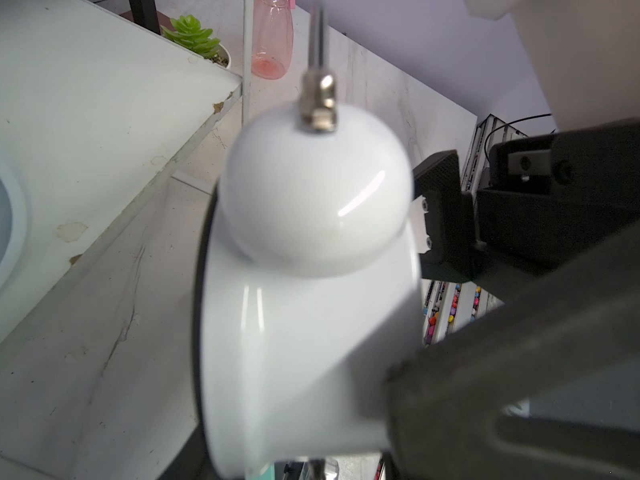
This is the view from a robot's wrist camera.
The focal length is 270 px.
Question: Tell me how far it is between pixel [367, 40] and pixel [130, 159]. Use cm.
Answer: 71.2 cm or so.

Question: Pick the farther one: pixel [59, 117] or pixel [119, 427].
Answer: Pixel [119, 427] is further away.

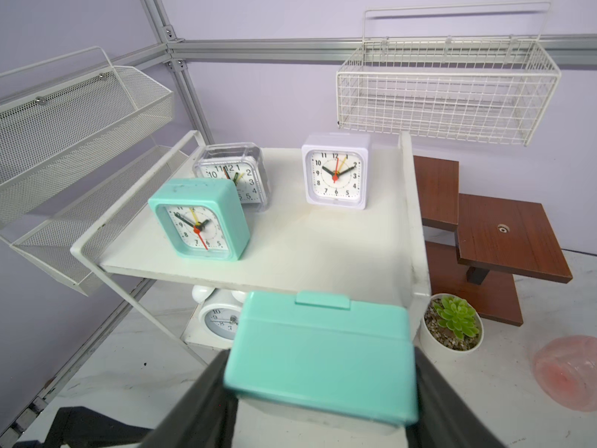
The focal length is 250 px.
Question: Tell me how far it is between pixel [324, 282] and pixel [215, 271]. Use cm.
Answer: 9.5 cm or so.

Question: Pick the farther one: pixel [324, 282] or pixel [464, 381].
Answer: Pixel [464, 381] is further away.

